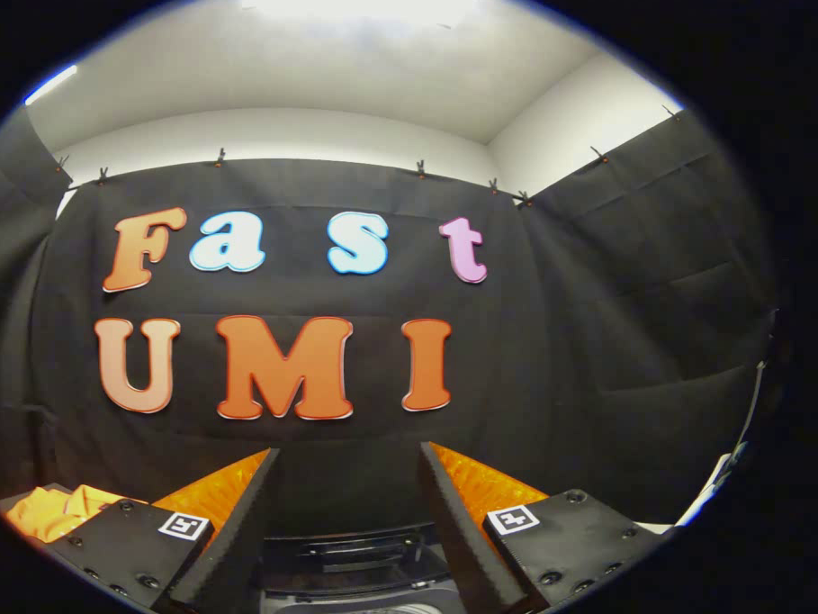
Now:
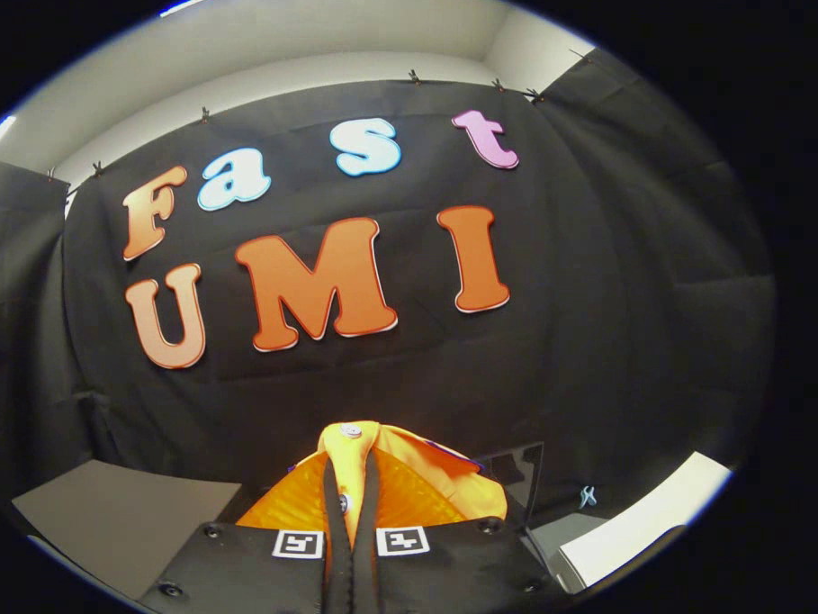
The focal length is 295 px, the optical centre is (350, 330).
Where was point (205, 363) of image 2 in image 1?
[165, 414]
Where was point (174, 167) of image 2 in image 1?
[175, 208]
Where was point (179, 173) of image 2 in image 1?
[179, 216]
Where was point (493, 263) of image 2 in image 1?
[441, 371]
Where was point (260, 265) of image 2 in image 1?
[238, 340]
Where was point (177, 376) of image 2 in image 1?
[133, 418]
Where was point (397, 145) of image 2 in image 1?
[385, 247]
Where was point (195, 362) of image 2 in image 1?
[156, 411]
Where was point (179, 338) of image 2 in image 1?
[143, 386]
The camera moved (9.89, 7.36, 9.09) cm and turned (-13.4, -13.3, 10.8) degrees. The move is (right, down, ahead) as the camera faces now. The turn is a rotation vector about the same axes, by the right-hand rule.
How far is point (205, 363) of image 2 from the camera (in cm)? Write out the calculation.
In image 1: (165, 414)
Lens distortion: too large to triangulate
Depth ~ 74.0 cm
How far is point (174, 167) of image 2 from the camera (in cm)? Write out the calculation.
In image 1: (175, 208)
Lens distortion: too large to triangulate
Depth ~ 75.8 cm
